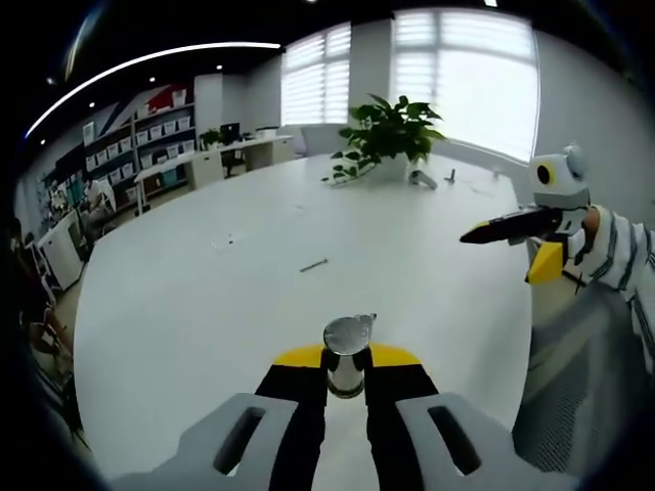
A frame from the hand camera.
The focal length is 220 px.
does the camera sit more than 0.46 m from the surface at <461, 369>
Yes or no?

no

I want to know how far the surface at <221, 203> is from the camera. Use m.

0.630 m

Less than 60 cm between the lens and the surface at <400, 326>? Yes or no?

yes

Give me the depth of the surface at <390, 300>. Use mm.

311 mm

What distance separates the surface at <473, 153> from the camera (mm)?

1799 mm

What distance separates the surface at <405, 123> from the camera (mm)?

679 mm

